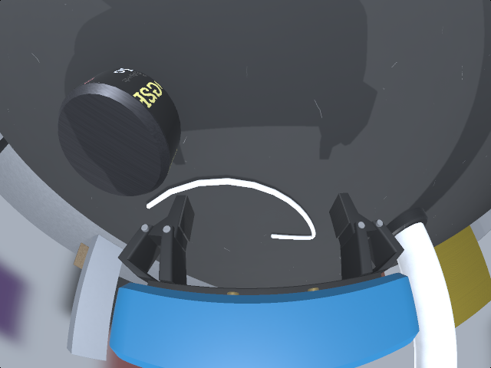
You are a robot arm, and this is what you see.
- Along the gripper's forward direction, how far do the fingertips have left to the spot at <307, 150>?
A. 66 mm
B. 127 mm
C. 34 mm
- C
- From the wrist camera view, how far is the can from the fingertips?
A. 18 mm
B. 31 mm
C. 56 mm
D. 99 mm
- D
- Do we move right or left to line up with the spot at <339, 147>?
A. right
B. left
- A
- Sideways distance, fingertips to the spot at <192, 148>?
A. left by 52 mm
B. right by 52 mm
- A
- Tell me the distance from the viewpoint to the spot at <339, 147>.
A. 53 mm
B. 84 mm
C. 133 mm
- C
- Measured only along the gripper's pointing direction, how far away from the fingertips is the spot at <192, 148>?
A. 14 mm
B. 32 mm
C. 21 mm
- B
